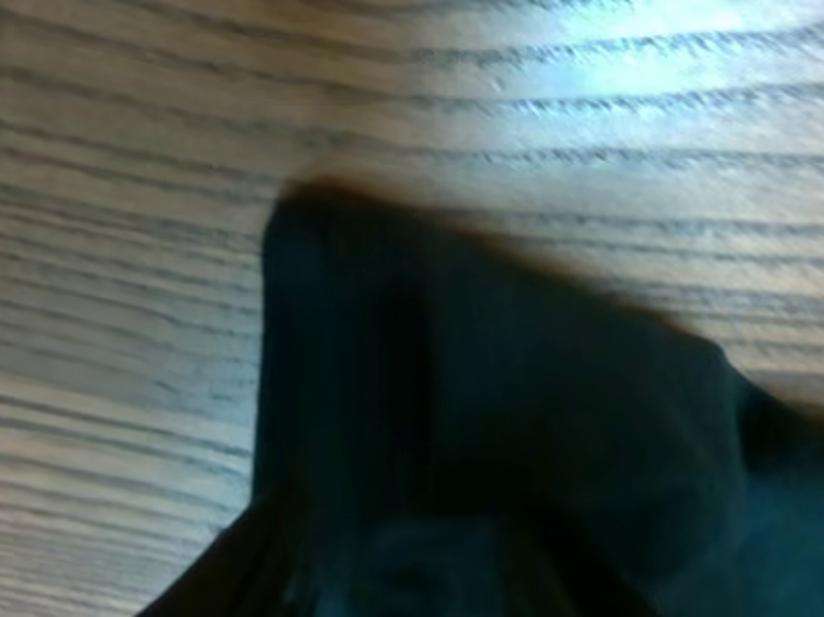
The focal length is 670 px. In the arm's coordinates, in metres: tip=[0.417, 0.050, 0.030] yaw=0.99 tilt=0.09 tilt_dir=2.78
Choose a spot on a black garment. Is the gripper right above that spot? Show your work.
Black garment: at (537, 481)
Where the gripper would land: (411, 398)
Gap right in the picture ≈ 0.023 m
Gap up in the picture ≈ -0.016 m
Picture right, in the arm's axes = (cos(yaw), sin(yaw)) = (cos(0.99), sin(0.99)) = (0.549, 0.836)
Picture up, in the arm's axes = (-sin(yaw), cos(yaw)) = (-0.836, 0.549)
Move = gap right * picture right + gap up * picture up = 0.023 * (0.549, 0.836) + (-0.016) * (-0.836, 0.549) = (0.026, 0.010) m
Goal = tip + move = (0.417, 0.050) + (0.026, 0.010) = (0.443, 0.060) m
Length of the move = sqrt(0.026^2 + 0.010^2) = 0.028 m
Lined up (within 0.02 m)? 0.028 >= 0.02, so no
